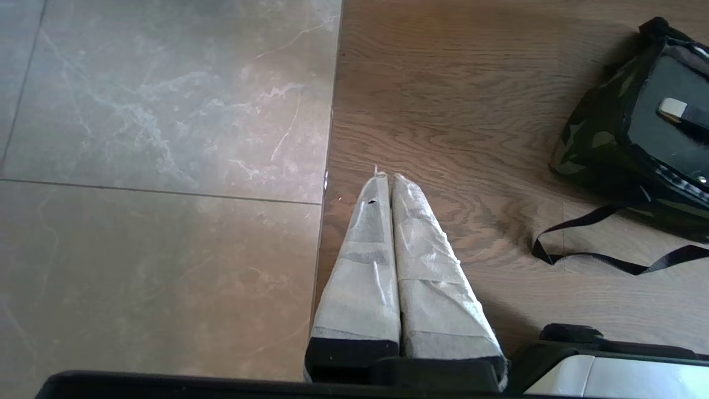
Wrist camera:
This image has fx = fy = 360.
depth to the point at (555, 183) = 66.1 centimeters
bag position in the image = (592, 139)
the point at (41, 144) depth from viewpoint = 67.5 centimeters
